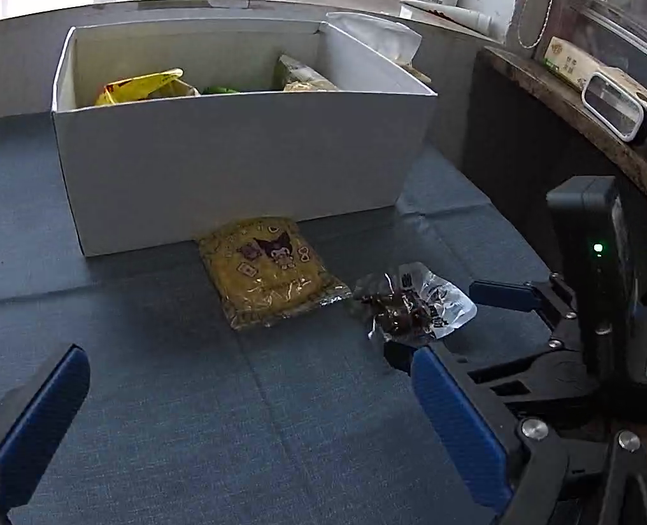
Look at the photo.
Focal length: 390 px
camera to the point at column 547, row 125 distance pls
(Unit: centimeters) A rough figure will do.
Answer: 95 cm or so.
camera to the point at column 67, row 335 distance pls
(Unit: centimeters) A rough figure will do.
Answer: 21 cm or so.
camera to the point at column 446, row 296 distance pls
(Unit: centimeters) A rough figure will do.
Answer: 29 cm or so.
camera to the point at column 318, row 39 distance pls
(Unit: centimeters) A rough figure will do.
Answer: 41 cm or so.
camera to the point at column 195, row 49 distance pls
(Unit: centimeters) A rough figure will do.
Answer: 35 cm or so.
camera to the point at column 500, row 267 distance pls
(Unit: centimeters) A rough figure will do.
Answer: 36 cm or so.
